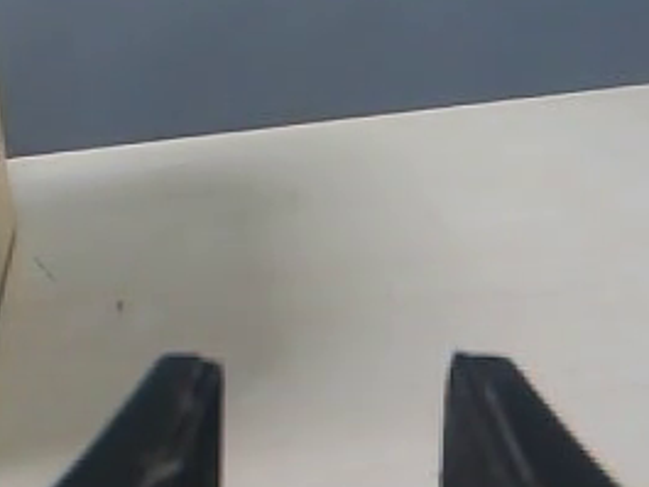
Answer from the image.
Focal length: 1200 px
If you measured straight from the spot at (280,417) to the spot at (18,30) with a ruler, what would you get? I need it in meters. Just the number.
0.558
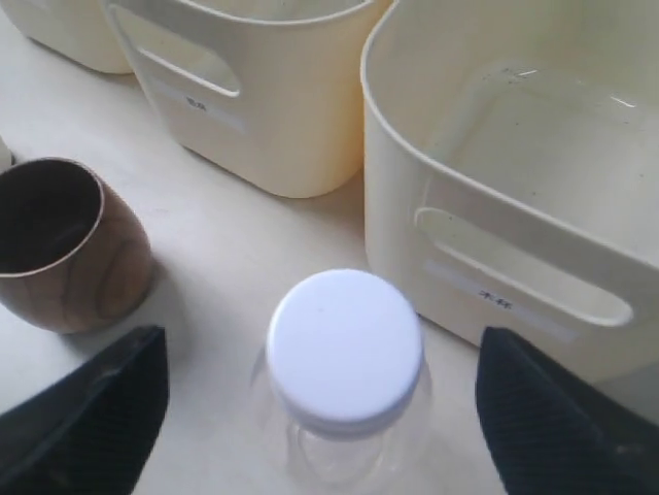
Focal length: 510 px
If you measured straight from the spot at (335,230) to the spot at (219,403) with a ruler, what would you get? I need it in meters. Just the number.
0.122
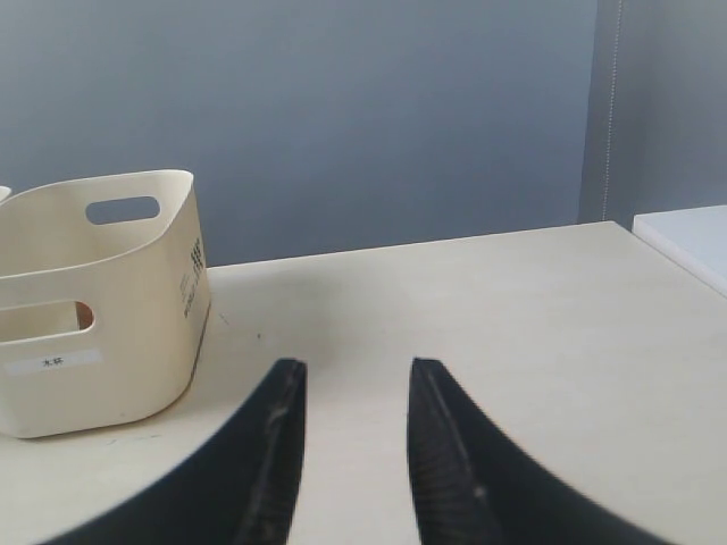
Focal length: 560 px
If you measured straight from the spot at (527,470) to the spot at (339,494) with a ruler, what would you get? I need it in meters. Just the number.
0.319
